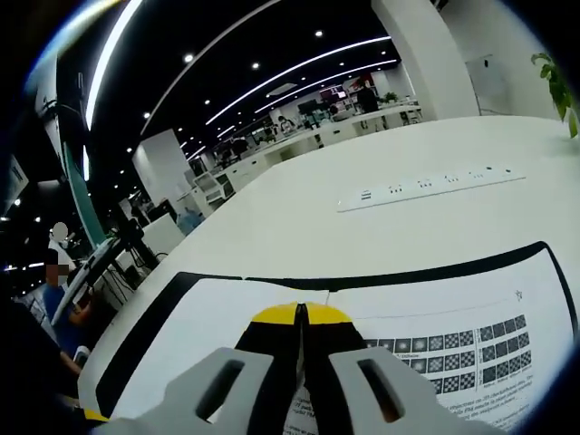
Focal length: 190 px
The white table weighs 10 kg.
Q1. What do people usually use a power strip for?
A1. It is used to plug several electrical devices into one power source.

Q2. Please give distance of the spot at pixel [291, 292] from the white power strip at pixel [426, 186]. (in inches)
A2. 8 inches

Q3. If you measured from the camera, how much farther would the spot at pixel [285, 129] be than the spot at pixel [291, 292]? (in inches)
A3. 197 inches

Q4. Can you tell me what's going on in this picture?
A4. A gripper with yellow-tipped jaws is held over printed pages on a white table in a large office with a dark ceiling and bright strip lights.

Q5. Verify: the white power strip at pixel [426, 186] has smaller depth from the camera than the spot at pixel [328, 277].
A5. no

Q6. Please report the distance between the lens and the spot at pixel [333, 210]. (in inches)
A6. 10 inches

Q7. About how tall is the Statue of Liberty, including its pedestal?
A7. It is about 93 metres tall from the ground to the tip of the torch.

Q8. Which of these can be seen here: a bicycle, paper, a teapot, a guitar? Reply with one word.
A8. Paper

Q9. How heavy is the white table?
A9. 10 kg

